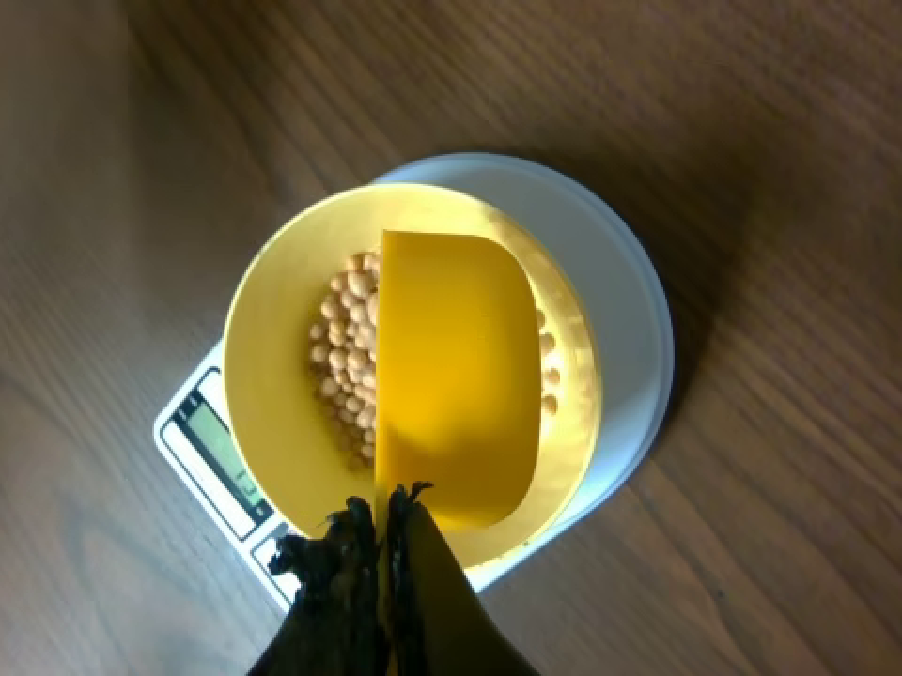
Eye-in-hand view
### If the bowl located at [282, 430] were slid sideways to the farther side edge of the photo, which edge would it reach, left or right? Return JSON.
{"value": "right"}

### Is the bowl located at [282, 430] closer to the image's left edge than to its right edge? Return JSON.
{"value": "yes"}

